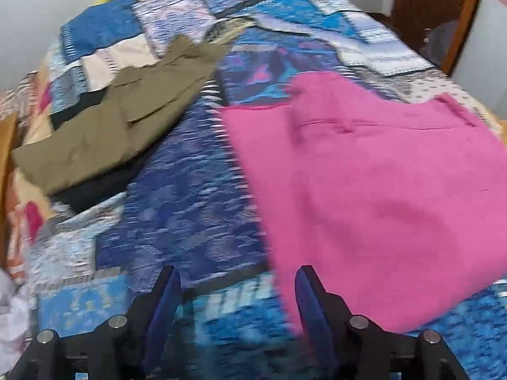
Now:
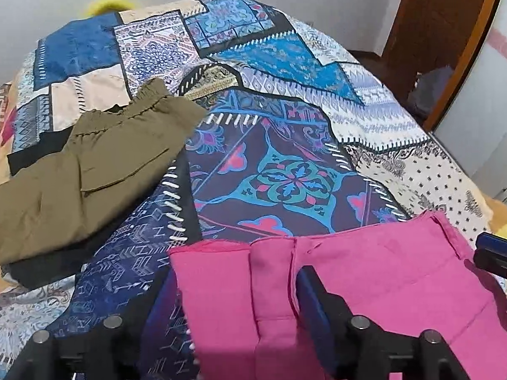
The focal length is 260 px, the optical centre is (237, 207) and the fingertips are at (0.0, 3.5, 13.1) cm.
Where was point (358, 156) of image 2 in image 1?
[366, 75]
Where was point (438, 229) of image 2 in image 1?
[448, 108]
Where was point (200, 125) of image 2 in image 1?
[227, 54]
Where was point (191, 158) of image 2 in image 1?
[224, 75]
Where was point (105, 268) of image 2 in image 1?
[155, 175]
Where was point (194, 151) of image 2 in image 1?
[225, 70]
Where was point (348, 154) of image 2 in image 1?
[357, 73]
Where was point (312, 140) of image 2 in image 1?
[324, 64]
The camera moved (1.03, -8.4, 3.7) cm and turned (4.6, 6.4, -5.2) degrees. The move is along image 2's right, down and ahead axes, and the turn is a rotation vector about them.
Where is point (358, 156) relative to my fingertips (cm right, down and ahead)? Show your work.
In image 1: (366, 75)
Lens distortion: too large to triangulate
Depth: about 30.8 cm
Right of the camera: about 15.8 cm
Down from the camera: about -6.5 cm
From the fingertips = (right, down, depth) - fingertips = (15.8, -6.5, 30.8) - (0.0, 3.5, 13.1) = (15.8, -10.0, 17.7) cm
Is that point where the fingertips would close? no
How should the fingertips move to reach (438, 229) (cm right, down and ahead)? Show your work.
In image 1: (448, 108)
Lens distortion: too large to triangulate
Depth: about 17.1 cm
Right of the camera: about 17.2 cm
Down from the camera: about 1.9 cm
From the fingertips = (right, down, depth) - fingertips = (17.2, 1.9, 17.1) - (0.0, 3.5, 13.1) = (17.2, -1.6, 4.0) cm
Is that point where the fingertips would close? no
